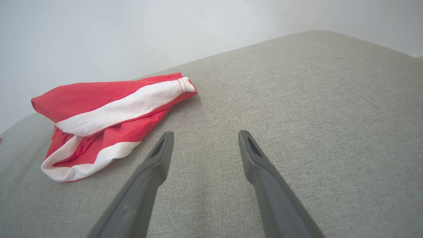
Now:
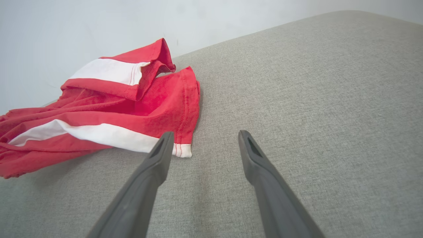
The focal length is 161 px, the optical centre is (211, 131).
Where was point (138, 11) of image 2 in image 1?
[129, 27]
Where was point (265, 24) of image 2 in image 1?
[247, 40]
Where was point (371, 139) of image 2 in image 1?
[320, 141]
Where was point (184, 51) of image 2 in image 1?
[171, 65]
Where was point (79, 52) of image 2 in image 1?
[69, 64]
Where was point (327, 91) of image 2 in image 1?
[289, 102]
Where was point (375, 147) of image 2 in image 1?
[323, 147]
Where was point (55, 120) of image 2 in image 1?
moved
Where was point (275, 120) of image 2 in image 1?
[245, 127]
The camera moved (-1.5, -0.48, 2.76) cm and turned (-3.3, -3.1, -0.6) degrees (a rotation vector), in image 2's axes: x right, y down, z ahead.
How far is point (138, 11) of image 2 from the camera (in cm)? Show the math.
In image 1: (129, 27)
Lens distortion: small
Corrected for the turn = (129, 27) rotated by (3.3, 3.1, 0.6) degrees = (138, 15)
Disparity in y = 15 - 11 = 4 px, too small to triangulate
Depth by eye: about 49.9 cm
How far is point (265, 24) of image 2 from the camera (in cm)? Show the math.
In image 1: (247, 40)
Lens distortion: small
Corrected for the turn = (247, 40) rotated by (3.3, 3.1, 0.6) degrees = (259, 26)
Disparity in x = 259 - 265 = -6 px, too small to triangulate
Depth by eye: about 52.3 cm
